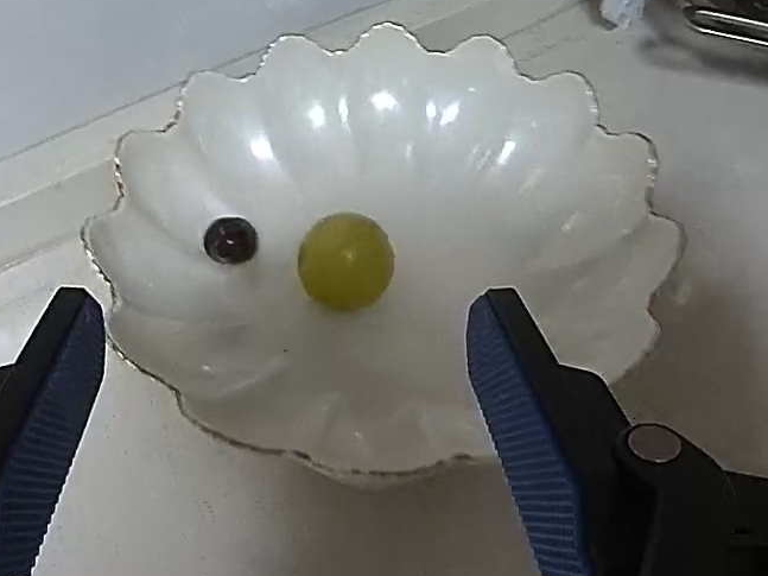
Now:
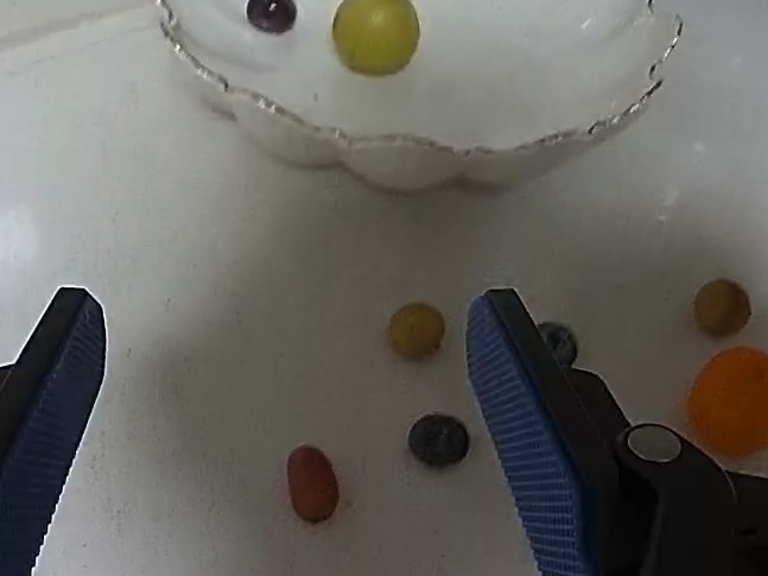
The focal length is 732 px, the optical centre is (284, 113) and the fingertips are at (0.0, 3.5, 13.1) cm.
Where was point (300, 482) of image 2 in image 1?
out of view
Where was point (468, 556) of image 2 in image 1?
out of view
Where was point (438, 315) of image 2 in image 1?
out of view
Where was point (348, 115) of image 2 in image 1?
[320, 372]
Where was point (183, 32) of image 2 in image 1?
[127, 313]
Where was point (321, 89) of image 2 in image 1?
[289, 340]
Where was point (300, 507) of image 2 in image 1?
out of view
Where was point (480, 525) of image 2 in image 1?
out of view
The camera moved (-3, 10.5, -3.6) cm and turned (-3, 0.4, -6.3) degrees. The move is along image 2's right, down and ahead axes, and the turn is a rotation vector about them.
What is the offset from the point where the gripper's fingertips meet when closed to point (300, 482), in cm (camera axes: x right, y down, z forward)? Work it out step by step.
Same point in image 1: out of view, so can't triangulate
Depth ≈ 23.3 cm
Right of the camera ≈ 0.5 cm
Down from the camera ≈ 12.9 cm
From the fingertips = (right, down, depth) - fingertips = (0.5, 12.9, 23.3) - (0.0, 3.5, 13.1) = (0.5, 9.4, 10.2) cm
Between the fingers? no
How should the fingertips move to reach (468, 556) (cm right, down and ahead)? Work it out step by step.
Same point in image 1: out of view, so can't triangulate
Depth ≈ 21.8 cm
Right of the camera ≈ 6.5 cm
Down from the camera ≈ 15.6 cm
From the fingertips = (right, down, depth) - fingertips = (6.5, 15.6, 21.8) - (0.0, 3.5, 13.1) = (6.5, 12.1, 8.7) cm
Between the fingers? no
